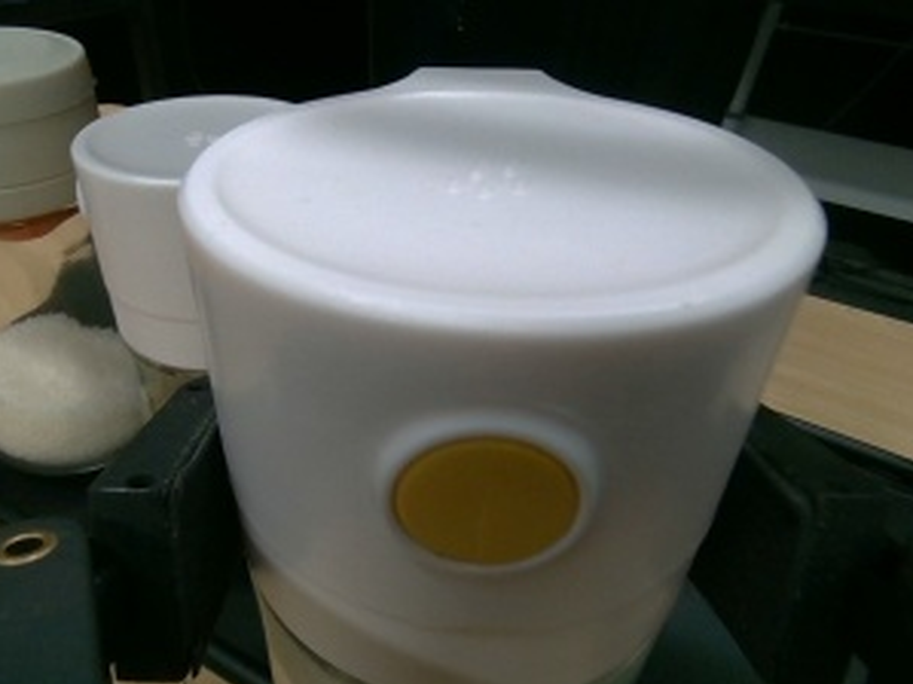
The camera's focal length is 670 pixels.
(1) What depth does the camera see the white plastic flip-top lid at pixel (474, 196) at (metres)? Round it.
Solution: Approximately 0.05 m.
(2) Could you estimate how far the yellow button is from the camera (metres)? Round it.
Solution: I'd estimate 0.05 m.
